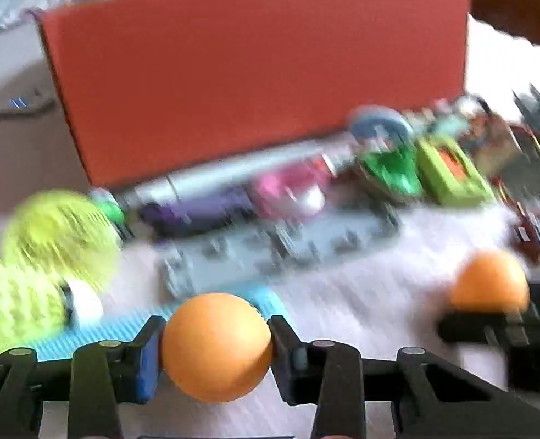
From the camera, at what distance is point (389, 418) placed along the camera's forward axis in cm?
15.2

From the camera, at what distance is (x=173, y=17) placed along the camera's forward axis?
218 mm

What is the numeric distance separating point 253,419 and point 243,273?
0.257 ft

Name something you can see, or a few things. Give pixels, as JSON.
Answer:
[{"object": "blue case", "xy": [121, 331]}]

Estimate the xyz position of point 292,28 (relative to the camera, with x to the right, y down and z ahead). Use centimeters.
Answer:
(1.7, -12.5, 25.0)

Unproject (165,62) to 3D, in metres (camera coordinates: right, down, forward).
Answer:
(-0.061, -0.096, 0.231)

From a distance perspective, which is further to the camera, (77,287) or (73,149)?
(73,149)

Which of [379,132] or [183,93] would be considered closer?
[183,93]

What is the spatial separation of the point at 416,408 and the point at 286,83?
0.781 ft

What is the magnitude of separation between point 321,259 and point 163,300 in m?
0.086

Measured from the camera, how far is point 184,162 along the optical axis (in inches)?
10.80

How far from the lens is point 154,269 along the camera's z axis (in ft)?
0.739

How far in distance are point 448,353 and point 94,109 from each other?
23.8 centimetres

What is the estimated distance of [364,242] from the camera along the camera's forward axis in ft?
0.739

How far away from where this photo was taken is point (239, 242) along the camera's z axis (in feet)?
0.769

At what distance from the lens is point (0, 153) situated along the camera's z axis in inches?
14.00

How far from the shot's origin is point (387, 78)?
0.300 m

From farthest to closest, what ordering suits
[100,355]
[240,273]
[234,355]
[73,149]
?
1. [73,149]
2. [240,273]
3. [234,355]
4. [100,355]
